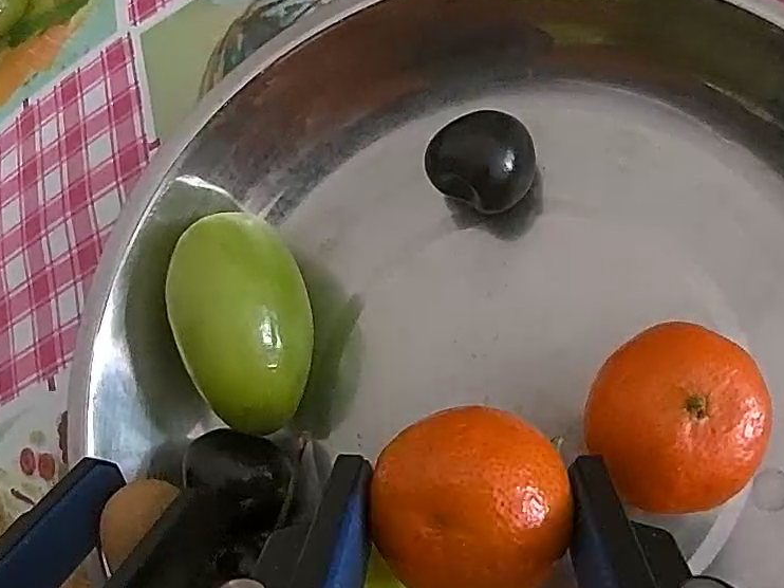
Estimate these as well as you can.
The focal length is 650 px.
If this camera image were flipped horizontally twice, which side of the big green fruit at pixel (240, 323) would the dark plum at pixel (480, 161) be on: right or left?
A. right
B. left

A.

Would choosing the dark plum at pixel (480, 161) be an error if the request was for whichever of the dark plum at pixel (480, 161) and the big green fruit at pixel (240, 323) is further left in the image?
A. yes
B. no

A.

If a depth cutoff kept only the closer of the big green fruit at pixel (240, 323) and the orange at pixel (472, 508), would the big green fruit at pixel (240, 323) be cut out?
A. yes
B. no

A.

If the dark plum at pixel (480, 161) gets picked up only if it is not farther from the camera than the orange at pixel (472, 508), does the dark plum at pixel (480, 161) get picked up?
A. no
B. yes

A.

